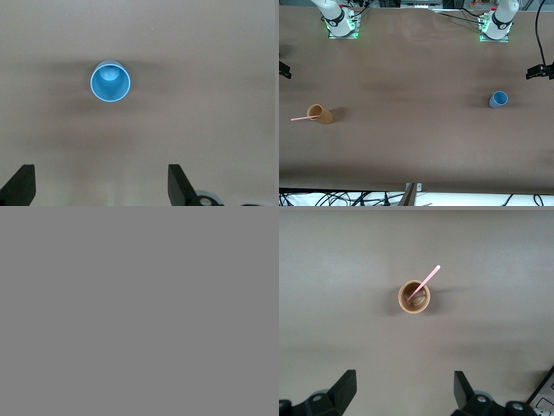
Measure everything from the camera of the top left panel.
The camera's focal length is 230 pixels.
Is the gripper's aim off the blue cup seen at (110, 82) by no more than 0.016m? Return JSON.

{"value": false}

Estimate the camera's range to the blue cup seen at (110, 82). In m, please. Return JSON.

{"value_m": 0.546}

